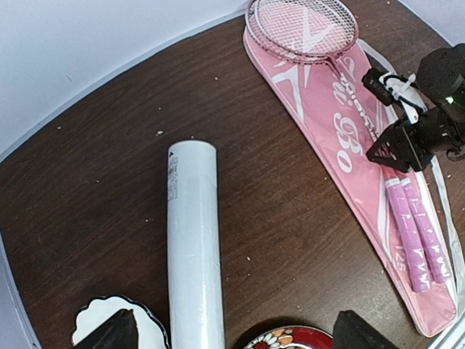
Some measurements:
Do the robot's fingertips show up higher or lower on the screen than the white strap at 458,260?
Lower.
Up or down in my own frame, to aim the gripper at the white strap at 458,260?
Down.
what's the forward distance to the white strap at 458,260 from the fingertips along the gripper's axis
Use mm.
194 mm.
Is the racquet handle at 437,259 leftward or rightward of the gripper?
Right.
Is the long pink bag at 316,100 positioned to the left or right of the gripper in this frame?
Right.
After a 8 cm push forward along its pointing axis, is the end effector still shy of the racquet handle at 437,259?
Yep.
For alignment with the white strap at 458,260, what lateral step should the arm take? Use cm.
Right: 36.9 cm.
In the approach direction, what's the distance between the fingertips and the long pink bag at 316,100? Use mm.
385 mm.
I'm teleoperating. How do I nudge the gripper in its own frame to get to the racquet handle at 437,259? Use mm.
Right: 304 mm, down: 144 mm and forward: 187 mm.
